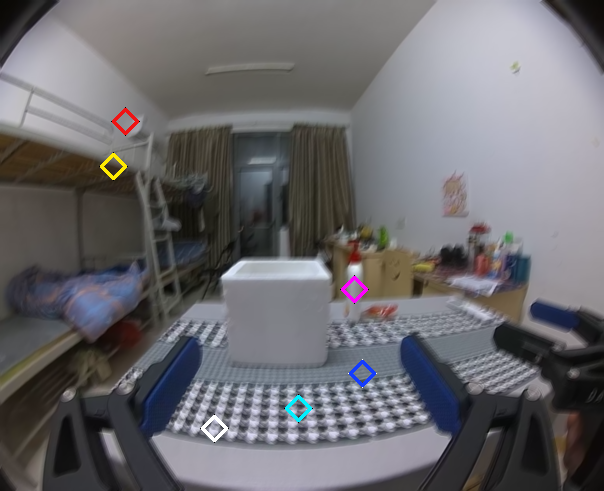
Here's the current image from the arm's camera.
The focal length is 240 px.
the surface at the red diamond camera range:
92 inches
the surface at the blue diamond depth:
14 inches
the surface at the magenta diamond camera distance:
22 inches
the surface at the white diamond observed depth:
9 inches
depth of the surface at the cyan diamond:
11 inches
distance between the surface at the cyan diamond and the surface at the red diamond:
149 inches
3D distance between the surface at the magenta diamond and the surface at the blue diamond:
9 inches
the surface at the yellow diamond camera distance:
53 inches
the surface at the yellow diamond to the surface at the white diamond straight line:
76 inches
